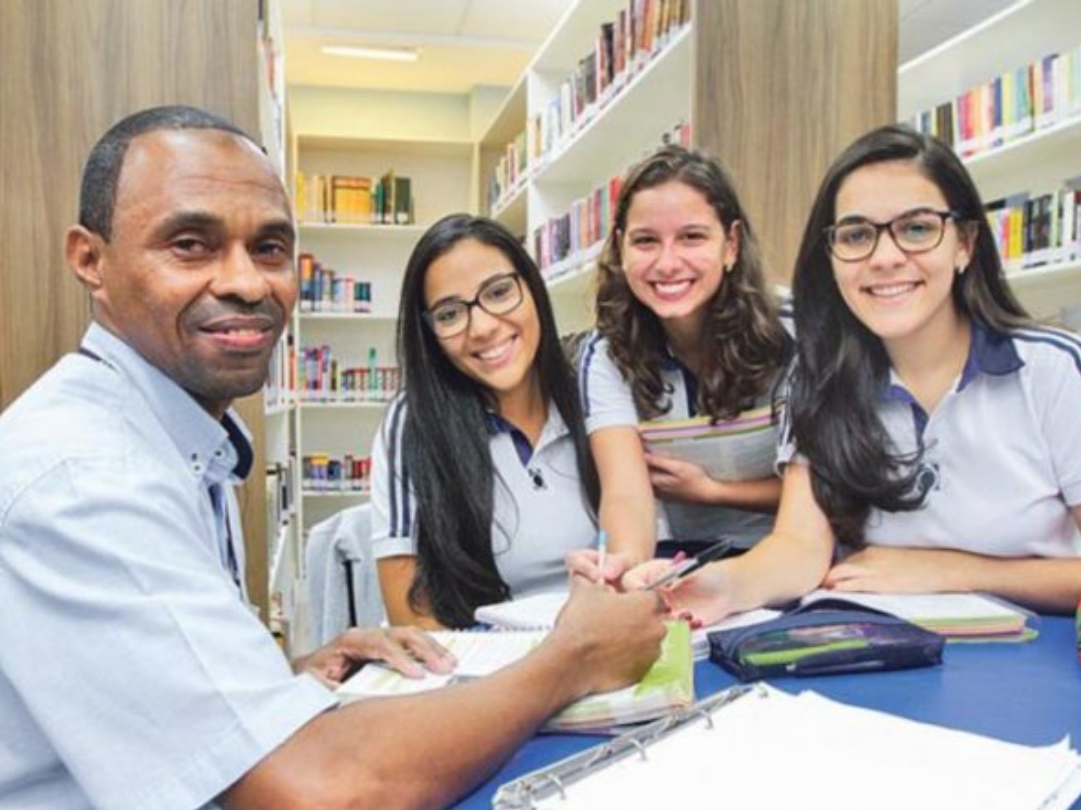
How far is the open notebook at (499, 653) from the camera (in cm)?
91.1
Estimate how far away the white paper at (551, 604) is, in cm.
120.5
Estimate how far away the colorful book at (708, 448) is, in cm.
176.9
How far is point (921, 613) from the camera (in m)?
1.12
